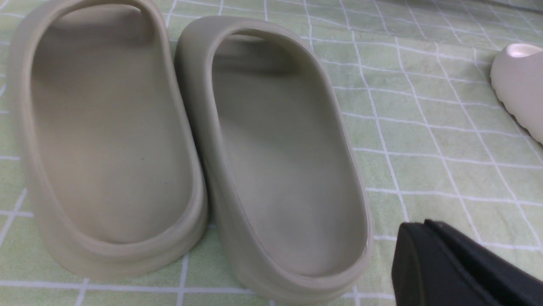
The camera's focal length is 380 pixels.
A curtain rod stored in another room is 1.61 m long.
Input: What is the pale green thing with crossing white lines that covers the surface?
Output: It appears to be a checked cloth.
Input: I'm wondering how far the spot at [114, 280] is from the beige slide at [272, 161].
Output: 0.12 m
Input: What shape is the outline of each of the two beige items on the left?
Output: Each has a long, rounded oval outline.
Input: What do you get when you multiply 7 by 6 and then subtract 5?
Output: 37
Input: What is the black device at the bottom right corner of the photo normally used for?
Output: It is used for gripping and picking things up.
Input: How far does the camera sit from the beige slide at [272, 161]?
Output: 0.26 m
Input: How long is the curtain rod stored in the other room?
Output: 1.61 m
